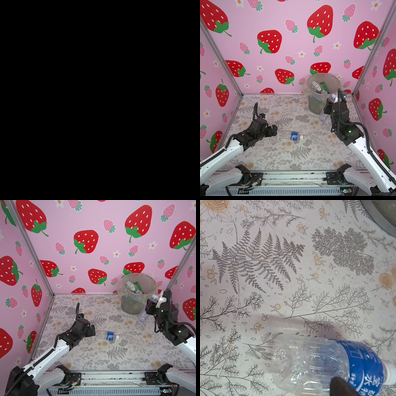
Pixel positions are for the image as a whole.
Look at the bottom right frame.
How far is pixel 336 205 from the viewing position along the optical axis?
363 millimetres

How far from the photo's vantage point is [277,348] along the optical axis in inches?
9.46

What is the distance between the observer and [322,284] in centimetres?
30.7

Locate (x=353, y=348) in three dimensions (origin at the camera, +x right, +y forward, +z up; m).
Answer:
(0.060, 0.238, -0.055)

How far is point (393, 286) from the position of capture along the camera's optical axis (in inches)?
14.93

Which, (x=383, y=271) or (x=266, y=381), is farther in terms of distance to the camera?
(x=383, y=271)

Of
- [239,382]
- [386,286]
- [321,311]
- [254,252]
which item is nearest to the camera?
[239,382]

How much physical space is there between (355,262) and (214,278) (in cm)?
24.9

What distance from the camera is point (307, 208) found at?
1.076 feet

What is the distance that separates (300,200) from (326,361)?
258mm

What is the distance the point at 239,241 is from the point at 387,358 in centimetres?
29.0

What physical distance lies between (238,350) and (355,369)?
13.6 cm

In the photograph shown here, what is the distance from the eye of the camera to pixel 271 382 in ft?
0.772

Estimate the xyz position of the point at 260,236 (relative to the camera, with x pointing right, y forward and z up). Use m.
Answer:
(-0.059, 0.271, 0.093)

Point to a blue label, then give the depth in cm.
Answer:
[364,366], 22.9 cm

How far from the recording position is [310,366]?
0.204 m

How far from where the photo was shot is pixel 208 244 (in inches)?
8.93

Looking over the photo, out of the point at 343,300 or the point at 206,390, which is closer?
the point at 206,390
